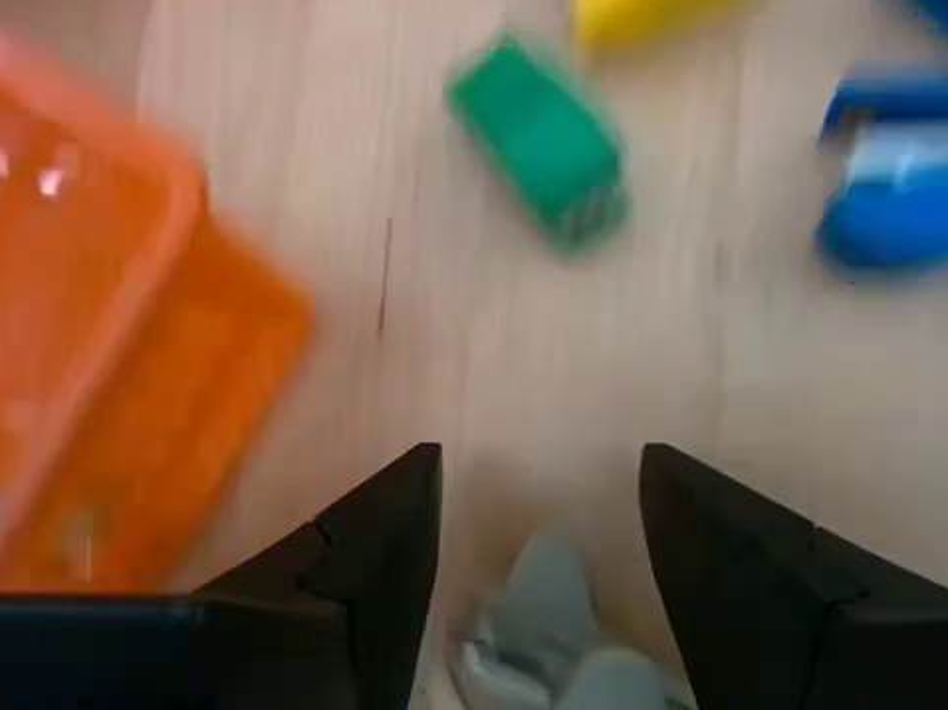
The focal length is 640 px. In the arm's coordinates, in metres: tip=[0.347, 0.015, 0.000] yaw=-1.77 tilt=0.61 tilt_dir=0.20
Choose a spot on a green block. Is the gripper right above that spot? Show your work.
Green block: at (538, 143)
Spot straight below the gripper: (549, 473)
Error right in the picture ~ 0.003 m
Error up in the picture ~ 0.058 m
Picture right, in the arm's axes = (cos(yaw), sin(yaw)) = (cos(-1.77), sin(-1.77)) = (-0.198, -0.980)
Picture up, in the arm's axes = (-sin(yaw), cos(yaw)) = (0.980, -0.198)
Move = error right * picture right + error up * picture up = 0.003 * (-0.198, -0.980) + 0.058 * (0.980, -0.198) = (0.056, -0.014) m
New position = tip + move = (0.347, 0.015) + (0.056, -0.014) = (0.403, 0.001) m
Distance to move = sqrt(0.056**2 + (-0.014)**2) = 0.058 m
Lined up (within 0.02 m)? 0.058 >= 0.02, so no
